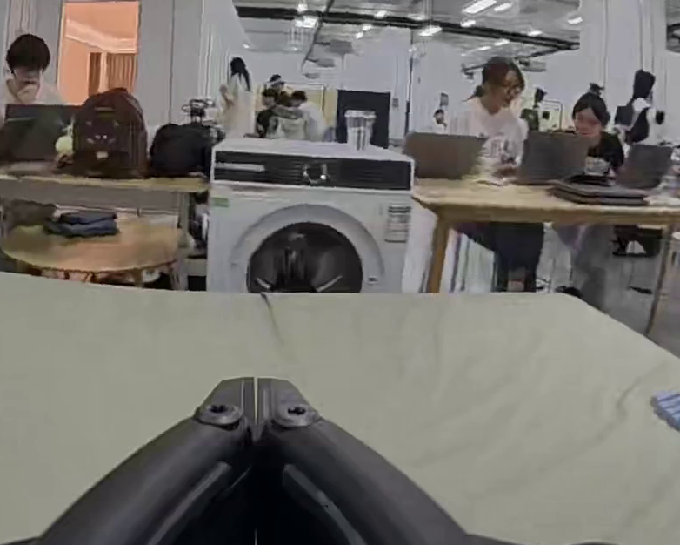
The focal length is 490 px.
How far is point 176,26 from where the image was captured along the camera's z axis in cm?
538.8

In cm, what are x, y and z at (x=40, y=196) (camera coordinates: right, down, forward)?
(-94.5, -21.2, 135.7)

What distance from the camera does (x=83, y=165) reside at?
1.303 m

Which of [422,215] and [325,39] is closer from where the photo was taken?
[422,215]

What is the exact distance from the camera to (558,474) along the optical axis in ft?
1.760

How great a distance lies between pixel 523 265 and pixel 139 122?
1734mm

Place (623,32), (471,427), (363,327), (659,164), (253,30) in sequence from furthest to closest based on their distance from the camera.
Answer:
1. (253,30)
2. (623,32)
3. (659,164)
4. (363,327)
5. (471,427)

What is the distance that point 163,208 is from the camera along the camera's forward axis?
1465 millimetres

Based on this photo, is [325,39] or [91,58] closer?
[91,58]

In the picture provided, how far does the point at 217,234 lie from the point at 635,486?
3.887ft

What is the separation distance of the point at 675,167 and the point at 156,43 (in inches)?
224.09

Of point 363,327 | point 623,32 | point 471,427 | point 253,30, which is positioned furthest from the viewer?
point 253,30

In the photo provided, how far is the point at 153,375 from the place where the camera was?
0.672 m

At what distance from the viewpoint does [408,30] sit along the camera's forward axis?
7.480 m

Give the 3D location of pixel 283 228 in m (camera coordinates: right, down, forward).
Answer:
(-0.162, -0.124, 1.405)

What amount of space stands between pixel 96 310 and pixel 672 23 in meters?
7.631

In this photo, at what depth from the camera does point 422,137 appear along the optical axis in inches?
66.94

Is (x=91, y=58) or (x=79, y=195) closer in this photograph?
(x=79, y=195)

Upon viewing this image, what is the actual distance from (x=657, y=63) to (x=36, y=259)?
699.0 cm

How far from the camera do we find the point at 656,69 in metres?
5.332

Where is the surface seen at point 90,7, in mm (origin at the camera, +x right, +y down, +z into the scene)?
(-3138, -3313, 5076)

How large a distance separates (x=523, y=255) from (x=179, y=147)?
5.138 feet

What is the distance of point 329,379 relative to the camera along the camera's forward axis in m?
0.727
